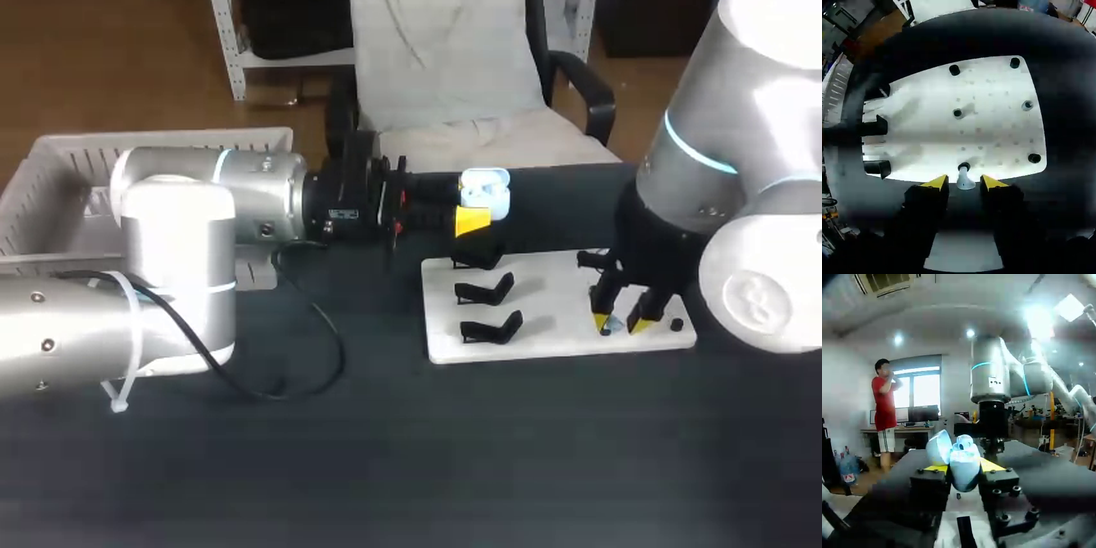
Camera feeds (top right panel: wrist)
Find the depth of the spot at (865, 137). Answer in cm.
17.9 cm
Can you tell how far the small white earbud at pixel (965, 182) is from the camera, in cm?
10.0 cm
Depth-wise, which is further back, the spot at (986, 103) or the spot at (895, 130)?
the spot at (895, 130)
Along the viewing direction, how far away is the spot at (913, 134), in cm?
15.3 cm
How far is the spot at (1009, 34) from me, looking through this camera, in cm?
13.8 cm
Where along the depth axis is the spot at (898, 142), counting from the camera, in cm?
15.9 cm
